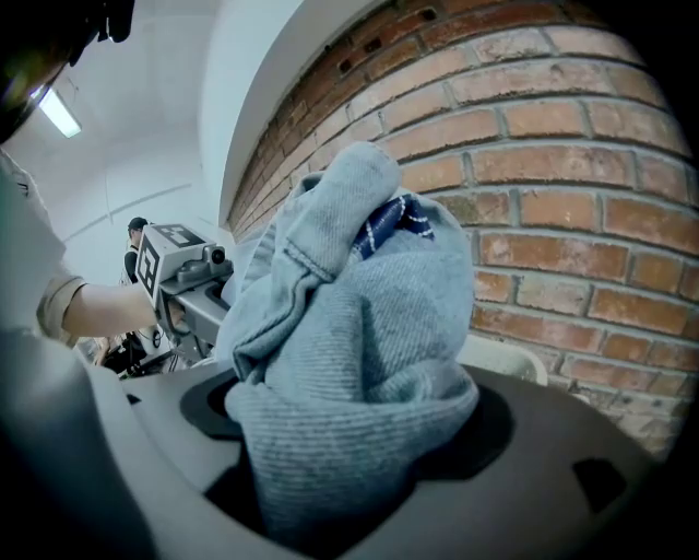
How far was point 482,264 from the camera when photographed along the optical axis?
201mm

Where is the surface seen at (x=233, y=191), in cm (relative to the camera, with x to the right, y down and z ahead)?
(-73.9, -58.7, 91.0)

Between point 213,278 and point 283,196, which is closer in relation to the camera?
point 213,278

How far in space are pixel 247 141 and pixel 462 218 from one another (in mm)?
714

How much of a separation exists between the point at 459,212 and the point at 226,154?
0.802 meters

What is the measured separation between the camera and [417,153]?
0.673ft

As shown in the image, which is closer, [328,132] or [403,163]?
[403,163]

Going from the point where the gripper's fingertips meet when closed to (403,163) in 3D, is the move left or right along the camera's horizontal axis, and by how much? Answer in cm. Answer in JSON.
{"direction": "right", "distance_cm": 10.5}

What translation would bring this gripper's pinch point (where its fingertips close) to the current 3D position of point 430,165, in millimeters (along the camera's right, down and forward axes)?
(137, -222, 94)

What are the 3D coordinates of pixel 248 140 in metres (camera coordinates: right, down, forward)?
(-0.345, -0.505, 0.444)

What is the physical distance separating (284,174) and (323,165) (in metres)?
0.224

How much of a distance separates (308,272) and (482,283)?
0.863 ft

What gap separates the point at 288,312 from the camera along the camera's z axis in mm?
78

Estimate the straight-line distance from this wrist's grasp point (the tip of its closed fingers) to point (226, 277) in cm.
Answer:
16.2

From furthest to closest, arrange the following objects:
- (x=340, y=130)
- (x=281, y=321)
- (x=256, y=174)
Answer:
(x=256, y=174)
(x=340, y=130)
(x=281, y=321)

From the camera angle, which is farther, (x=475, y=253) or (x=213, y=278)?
(x=475, y=253)

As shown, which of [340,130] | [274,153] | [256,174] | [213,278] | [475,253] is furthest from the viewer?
[256,174]

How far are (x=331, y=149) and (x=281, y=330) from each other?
401 mm

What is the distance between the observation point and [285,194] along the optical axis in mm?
533

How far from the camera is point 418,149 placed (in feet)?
0.658

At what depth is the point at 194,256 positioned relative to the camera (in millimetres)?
149

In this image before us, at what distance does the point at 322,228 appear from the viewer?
0.270ft

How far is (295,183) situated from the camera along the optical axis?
1.530 ft

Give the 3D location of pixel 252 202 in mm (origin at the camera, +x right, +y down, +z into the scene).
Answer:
(-528, -447, 843)

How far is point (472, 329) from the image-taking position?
9.52 inches

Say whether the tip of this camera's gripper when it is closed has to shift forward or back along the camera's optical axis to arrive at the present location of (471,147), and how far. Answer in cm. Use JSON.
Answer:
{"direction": "forward", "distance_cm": 4.3}

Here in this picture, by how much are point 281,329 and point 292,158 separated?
0.546 m
